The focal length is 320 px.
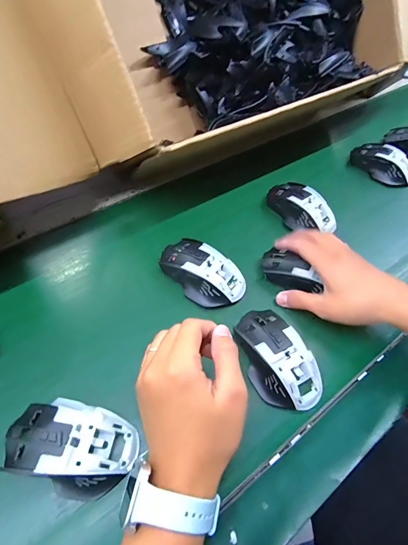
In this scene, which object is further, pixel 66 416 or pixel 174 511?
pixel 66 416

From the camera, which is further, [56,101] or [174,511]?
[56,101]

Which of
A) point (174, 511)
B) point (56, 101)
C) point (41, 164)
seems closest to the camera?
point (174, 511)

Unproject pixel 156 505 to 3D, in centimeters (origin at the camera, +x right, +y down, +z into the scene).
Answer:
(-3.3, 16.0, 21.7)

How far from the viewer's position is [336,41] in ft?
1.93

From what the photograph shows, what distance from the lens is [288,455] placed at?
309 mm

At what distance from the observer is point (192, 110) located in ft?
1.93

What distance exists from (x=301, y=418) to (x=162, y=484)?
17.2cm

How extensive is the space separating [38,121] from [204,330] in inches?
11.80

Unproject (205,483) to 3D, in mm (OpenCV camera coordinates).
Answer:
(1, 154, 230)

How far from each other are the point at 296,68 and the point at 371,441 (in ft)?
1.90

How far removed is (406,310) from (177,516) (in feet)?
0.92

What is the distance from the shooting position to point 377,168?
0.56 metres

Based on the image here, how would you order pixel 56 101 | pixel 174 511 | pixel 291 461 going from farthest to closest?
pixel 56 101 → pixel 291 461 → pixel 174 511

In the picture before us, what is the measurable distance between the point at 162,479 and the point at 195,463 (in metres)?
0.03

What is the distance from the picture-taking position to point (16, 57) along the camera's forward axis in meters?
0.34

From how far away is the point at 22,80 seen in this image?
0.34 m

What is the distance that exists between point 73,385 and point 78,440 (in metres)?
0.13

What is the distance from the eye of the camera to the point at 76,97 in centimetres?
40.4

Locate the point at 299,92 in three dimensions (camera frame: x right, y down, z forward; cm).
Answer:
(16.4, -31.0, 54.3)

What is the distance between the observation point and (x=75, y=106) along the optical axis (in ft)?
1.35

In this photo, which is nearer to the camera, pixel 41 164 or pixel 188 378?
pixel 188 378

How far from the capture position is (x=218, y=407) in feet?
0.78
